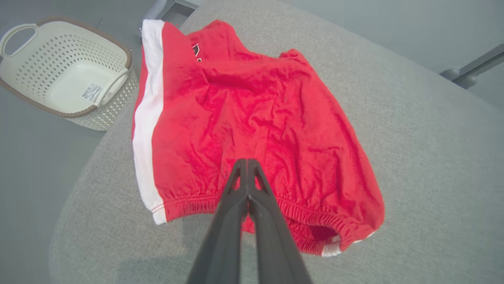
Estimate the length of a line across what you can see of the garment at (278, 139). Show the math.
True size ≈ 24.9 cm
Opposite edges: (135, 112), (366, 156)
Apparent size = sqrt((366 - 135)^2 + (156 - 112)^2) = 235 px
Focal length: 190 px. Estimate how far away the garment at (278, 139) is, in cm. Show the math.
Depth = focal length * true size / apparent size = 190 * 24.9 / 235 = 20.1 cm
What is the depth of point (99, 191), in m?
0.20
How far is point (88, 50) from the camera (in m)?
0.57
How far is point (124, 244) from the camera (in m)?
0.18
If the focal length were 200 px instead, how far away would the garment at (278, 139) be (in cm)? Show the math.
Depth = focal length * true size / apparent size = 200 * 24.9 / 235 = 21.2 cm
